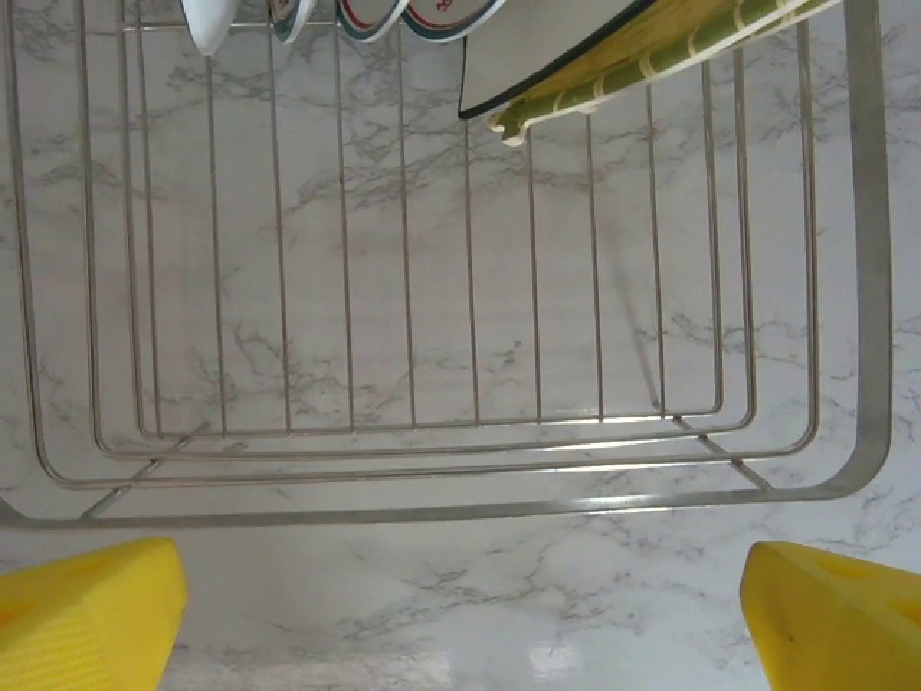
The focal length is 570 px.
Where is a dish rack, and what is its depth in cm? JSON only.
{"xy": [327, 403], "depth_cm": 29.3}
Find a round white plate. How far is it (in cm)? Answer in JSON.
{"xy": [212, 29], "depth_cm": 19.4}
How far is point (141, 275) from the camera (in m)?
0.290
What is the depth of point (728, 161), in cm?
29.9
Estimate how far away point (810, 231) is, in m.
0.291
